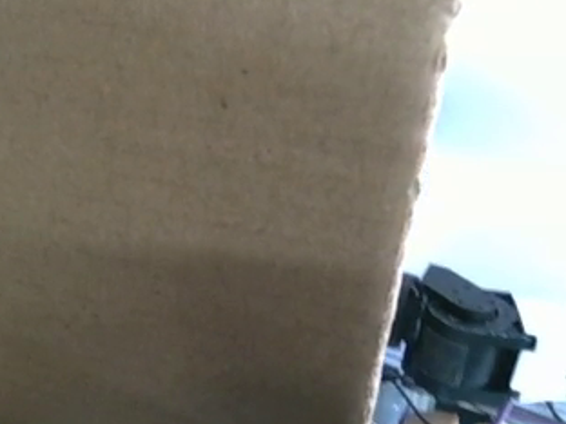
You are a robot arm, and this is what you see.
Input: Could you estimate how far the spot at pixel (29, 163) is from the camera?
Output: I'd estimate 8.0 centimeters.
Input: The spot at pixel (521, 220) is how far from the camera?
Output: Its depth is about 81.4 centimeters.
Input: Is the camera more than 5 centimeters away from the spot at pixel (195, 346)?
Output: Yes.
